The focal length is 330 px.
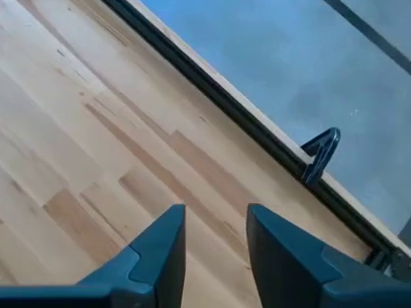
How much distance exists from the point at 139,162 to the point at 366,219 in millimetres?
346

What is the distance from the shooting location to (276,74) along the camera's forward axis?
169.4 cm

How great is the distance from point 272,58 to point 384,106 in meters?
0.649

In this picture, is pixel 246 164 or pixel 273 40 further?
pixel 273 40

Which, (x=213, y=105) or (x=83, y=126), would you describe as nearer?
(x=83, y=126)

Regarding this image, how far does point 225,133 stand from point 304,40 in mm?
1496

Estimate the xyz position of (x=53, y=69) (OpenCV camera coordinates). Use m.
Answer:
(-0.227, -0.124, 0.479)

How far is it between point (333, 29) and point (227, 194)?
1707 millimetres

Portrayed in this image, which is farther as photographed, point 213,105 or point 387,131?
point 387,131

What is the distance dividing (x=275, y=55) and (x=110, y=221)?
1.509 m

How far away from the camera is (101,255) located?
0.418m

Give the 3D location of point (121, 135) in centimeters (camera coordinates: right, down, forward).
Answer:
(-12.2, -2.6, 47.2)

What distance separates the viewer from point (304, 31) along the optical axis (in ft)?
5.963

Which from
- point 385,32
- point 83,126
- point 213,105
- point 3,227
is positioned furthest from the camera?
point 385,32

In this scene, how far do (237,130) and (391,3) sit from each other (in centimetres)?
201.8

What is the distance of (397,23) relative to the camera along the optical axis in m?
1.968

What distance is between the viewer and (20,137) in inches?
17.33

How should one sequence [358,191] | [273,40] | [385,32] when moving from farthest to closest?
[385,32] → [273,40] → [358,191]

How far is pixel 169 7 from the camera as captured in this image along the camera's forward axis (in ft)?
5.539

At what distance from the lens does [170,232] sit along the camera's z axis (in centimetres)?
8.2

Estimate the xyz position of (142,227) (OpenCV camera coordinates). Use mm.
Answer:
(-85, 100, 441)

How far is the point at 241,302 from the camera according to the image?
440mm

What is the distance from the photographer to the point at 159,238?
0.078 meters
